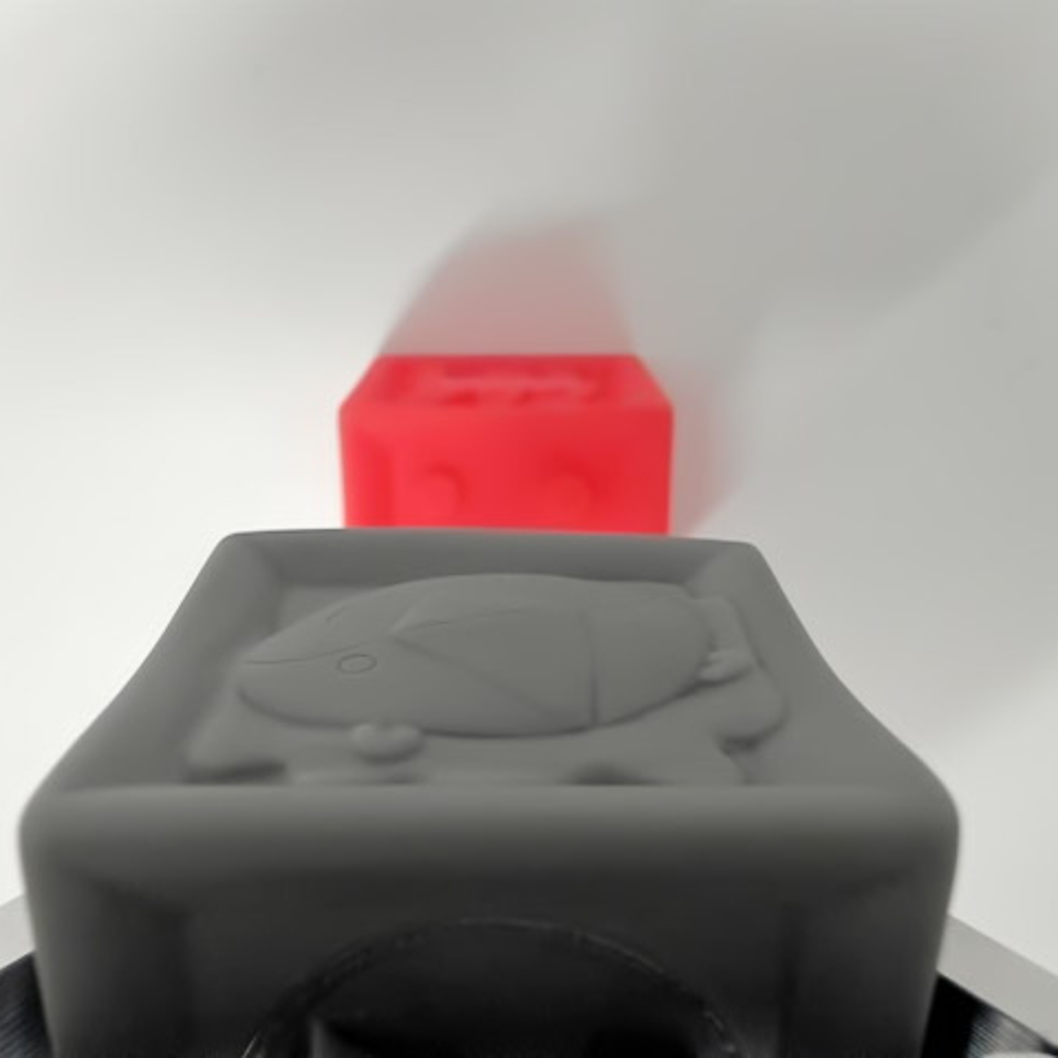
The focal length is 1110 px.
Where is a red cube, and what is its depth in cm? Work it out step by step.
Pixel: (490, 441)
Endpoints: (342, 444), (671, 444)
Apparent span = 671 - 342 = 329 px
Physical span ≈ 5.2 cm
Depth = focal length · physical span / apparent span = 1110 · 5.2 / 329 = 17.5 cm
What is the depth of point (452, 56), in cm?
21.0
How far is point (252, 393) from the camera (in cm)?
23.0
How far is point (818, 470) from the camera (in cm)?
23.3
